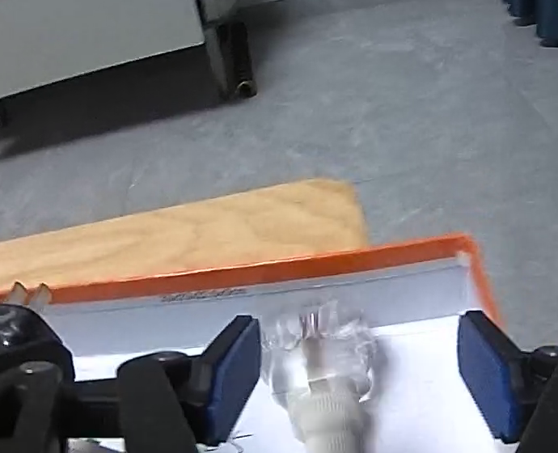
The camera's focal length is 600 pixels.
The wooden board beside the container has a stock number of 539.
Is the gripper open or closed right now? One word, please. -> Open
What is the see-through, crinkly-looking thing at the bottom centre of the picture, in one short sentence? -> It is a clear, shiny object that looks like crinkled plastic, with a whitish ribbed part below it.
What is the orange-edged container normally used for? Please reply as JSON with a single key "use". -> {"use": "holding or storing items"}
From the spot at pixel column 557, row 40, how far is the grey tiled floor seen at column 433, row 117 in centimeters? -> 39.9
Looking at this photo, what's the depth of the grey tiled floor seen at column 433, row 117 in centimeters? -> 108.6
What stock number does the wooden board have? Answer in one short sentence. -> The wooden board's stock number is 539.
